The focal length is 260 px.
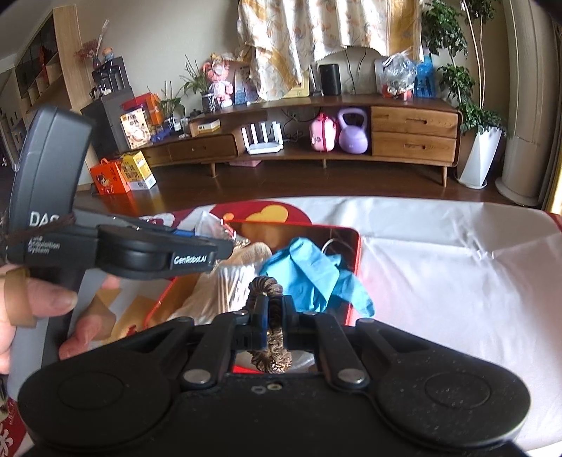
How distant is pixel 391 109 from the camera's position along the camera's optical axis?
1127mm

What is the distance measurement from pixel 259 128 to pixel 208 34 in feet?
2.75

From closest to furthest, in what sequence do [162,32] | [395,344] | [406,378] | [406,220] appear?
[406,378]
[395,344]
[406,220]
[162,32]

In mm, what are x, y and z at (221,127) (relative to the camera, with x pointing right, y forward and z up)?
(-367, 1620, 751)

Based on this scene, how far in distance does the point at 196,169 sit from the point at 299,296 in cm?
200.0

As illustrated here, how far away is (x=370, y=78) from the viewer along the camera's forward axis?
4.362 feet

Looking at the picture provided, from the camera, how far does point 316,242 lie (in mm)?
303

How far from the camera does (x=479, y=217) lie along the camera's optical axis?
32.8 centimetres

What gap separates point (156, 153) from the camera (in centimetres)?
179.6

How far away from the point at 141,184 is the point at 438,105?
7.104ft

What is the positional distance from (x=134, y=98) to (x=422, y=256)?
2.36 meters

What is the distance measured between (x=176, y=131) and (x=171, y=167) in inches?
14.77

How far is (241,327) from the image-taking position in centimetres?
9.3

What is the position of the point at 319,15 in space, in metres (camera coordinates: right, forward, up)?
(0.250, 1.072, 1.276)

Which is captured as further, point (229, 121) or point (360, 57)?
point (229, 121)

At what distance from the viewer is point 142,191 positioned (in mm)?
1930

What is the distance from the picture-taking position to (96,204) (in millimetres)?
1966

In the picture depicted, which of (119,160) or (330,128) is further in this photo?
(119,160)

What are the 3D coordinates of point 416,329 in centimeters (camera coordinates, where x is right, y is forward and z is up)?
(14.3, 22.8, -9.2)

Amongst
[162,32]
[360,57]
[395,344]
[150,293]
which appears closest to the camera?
[395,344]

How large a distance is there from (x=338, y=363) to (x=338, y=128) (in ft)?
4.94

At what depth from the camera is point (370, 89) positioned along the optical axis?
1.37m

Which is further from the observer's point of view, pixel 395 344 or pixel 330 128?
pixel 330 128
